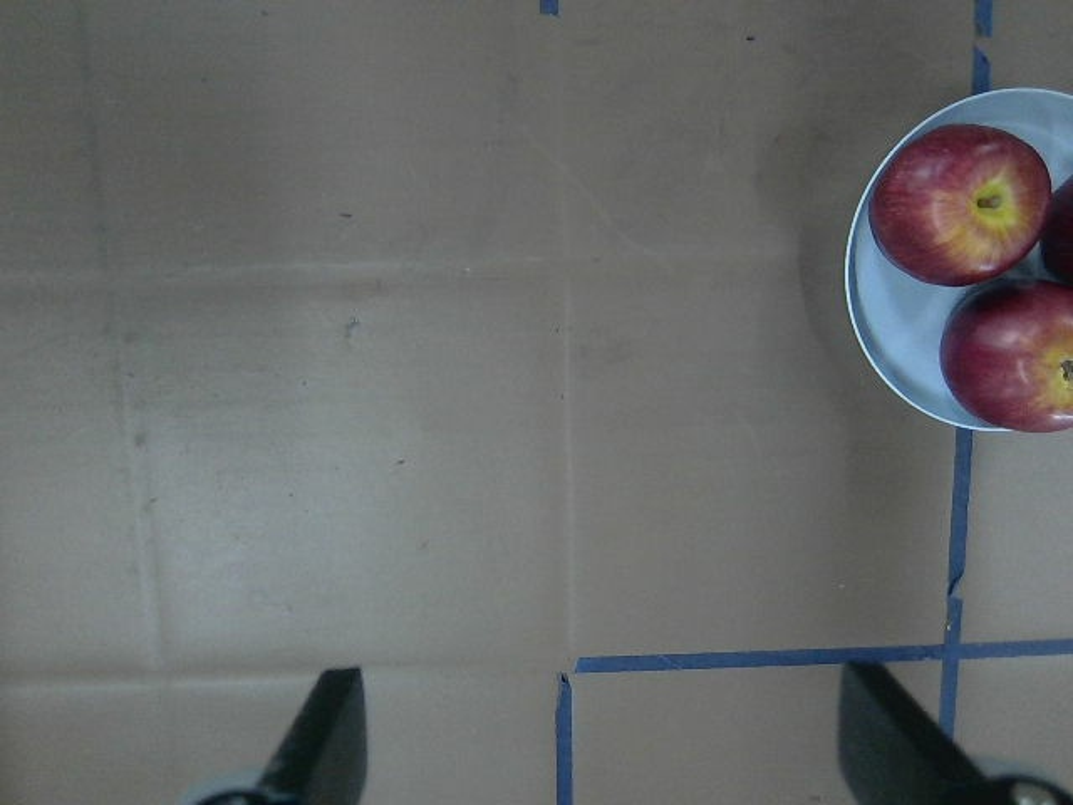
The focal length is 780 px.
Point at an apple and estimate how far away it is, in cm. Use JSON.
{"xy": [959, 200], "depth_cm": 36.9}
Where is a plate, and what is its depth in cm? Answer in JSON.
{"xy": [899, 314], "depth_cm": 44.3}
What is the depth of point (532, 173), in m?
0.432
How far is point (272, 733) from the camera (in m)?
0.479
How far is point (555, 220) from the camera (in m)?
0.436
